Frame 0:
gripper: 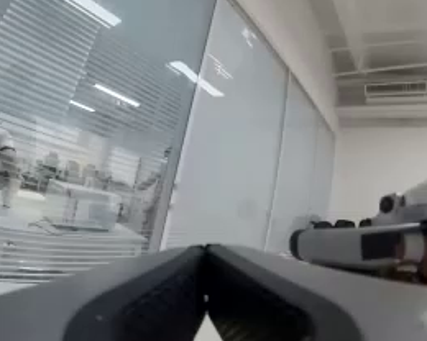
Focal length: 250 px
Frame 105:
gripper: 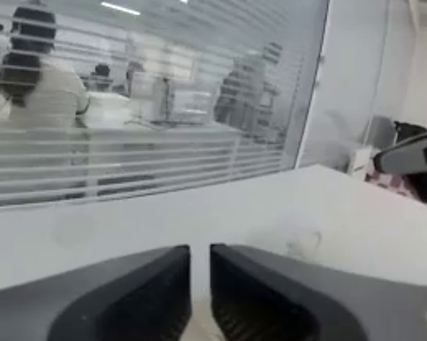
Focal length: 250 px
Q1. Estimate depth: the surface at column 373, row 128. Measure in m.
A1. 1.72 m

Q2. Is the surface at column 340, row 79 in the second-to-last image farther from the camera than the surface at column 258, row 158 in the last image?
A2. yep

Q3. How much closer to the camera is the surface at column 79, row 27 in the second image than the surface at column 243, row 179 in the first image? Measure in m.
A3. 1.24 m

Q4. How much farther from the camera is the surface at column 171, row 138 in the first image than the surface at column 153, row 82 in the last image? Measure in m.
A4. 0.63 m

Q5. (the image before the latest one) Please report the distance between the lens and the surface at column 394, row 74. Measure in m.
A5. 2.97 m

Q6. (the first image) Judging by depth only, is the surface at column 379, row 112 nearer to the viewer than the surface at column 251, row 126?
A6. nope

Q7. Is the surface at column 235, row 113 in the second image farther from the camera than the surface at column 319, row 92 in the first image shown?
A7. nope

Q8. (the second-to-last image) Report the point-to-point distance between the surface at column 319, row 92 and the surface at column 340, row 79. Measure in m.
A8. 1.10 m

